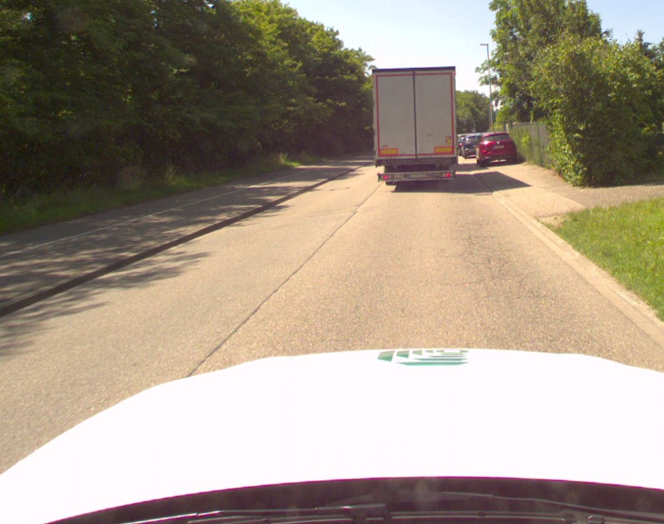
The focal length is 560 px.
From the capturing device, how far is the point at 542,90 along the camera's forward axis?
45.2 feet

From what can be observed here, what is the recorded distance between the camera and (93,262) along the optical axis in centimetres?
920

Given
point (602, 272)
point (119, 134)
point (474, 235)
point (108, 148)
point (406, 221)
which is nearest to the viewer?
point (602, 272)

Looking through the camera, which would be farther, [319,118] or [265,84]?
[319,118]

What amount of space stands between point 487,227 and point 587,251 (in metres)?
2.80

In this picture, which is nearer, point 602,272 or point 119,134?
point 602,272

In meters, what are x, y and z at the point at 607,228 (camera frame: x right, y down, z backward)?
(4.04, -0.44, -7.82)

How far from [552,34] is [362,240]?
11.6 meters

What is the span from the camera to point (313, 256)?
7.87 metres

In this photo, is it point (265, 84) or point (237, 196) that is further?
point (265, 84)

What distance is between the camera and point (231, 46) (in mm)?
31438

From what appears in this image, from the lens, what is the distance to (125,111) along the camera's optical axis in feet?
69.8

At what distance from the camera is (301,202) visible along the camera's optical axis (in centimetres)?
1722

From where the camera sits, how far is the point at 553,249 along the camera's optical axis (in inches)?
295

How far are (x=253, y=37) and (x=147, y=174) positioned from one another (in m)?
9.23

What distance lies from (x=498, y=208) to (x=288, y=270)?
254 inches

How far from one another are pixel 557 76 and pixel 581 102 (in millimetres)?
967

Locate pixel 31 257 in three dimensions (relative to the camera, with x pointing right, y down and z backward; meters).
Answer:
(-4.70, -0.18, -9.97)

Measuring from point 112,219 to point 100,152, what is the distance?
8.84 meters

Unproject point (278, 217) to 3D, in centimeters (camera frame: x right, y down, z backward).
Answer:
(-120, -106, -1351)

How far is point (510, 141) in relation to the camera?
25.5 meters

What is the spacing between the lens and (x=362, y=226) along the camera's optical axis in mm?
10113

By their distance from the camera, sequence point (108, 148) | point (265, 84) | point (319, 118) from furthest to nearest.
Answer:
point (319, 118), point (265, 84), point (108, 148)
